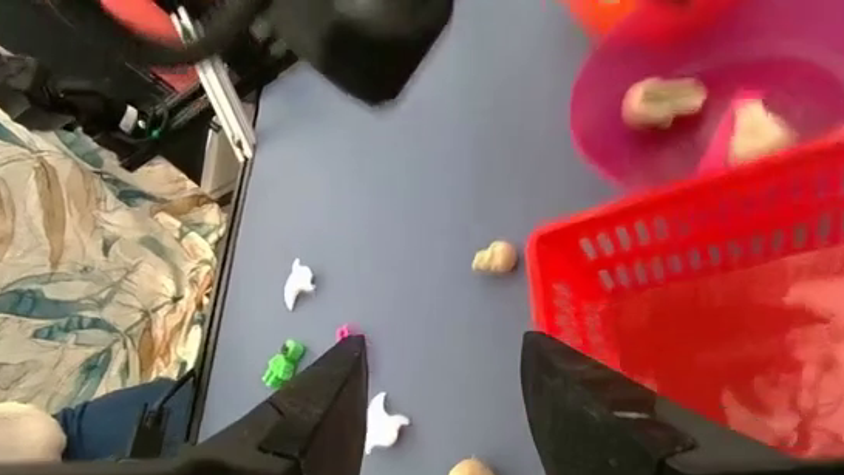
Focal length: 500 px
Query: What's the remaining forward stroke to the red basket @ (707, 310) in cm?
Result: 9 cm
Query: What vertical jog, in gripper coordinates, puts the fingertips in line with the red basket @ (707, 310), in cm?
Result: 3 cm down
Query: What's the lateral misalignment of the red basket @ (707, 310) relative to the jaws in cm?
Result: 12 cm to the right
